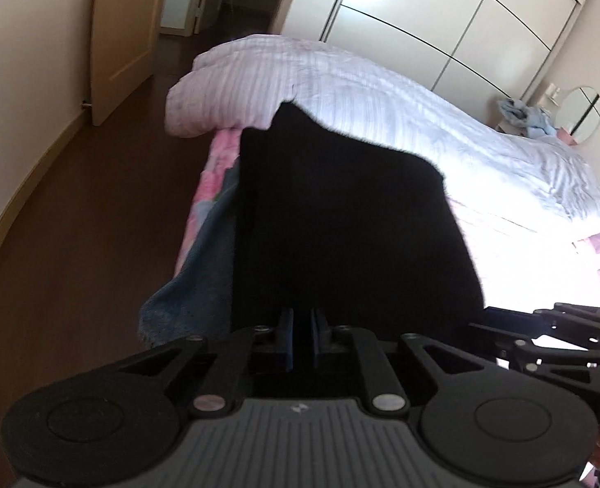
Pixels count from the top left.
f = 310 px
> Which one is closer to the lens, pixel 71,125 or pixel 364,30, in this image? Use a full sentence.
Of pixel 71,125 and pixel 364,30, the lower depth value goes to pixel 71,125.
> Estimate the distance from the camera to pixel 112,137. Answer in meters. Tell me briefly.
The camera sees pixel 112,137 at a depth of 1.145 m.
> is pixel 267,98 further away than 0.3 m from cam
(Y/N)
Y
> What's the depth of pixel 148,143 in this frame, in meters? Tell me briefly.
The image puts pixel 148,143 at a depth of 1.191 m.
